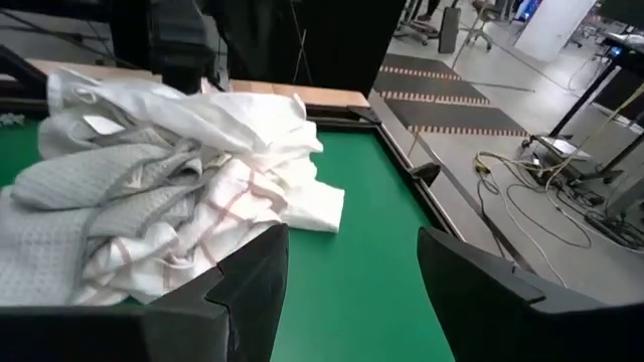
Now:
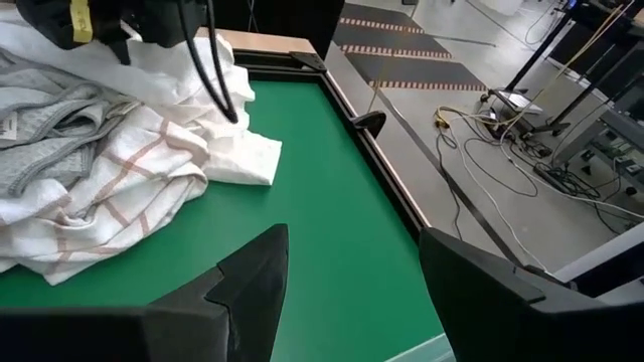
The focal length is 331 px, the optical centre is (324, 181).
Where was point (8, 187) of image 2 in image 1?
[136, 229]
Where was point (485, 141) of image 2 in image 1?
[529, 187]
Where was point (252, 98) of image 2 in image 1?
[320, 149]
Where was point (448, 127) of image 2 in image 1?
[489, 172]
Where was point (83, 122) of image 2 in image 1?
[186, 172]
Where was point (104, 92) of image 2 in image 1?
[201, 146]
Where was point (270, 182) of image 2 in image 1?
[336, 229]
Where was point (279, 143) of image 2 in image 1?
[342, 191]
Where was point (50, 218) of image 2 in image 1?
[162, 258]
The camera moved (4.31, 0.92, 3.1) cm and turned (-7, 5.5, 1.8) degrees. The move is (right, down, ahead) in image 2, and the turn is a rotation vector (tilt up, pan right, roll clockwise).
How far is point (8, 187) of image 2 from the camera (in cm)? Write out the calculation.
In image 1: (136, 229)
Lens distortion: small
Corrected for the turn = (136, 229) rotated by (7, -5.5, -1.8) degrees = (95, 197)
Shift in x = 95 − 8 = 87 px
Pixels from centre = 95 − 324 = -229 px
Depth = (focal length × move right − pixels from centre × move ahead) ÷ shift = (331 × 4.31 − (-229) × 3.1) ÷ 87 = (1426.61 − (-709.9)) ÷ 87 = 2136.51 ÷ 87 = 24.6 cm
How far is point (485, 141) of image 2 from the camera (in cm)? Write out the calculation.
In image 1: (529, 187)
Lens distortion: small
Corrected for the turn = (529, 187) rotated by (7, -5.5, -1.8) degrees = (488, 141)
Shift in x = 488 − 485 = 3 px, too small to triangulate
Depth ≈ 262.2 cm
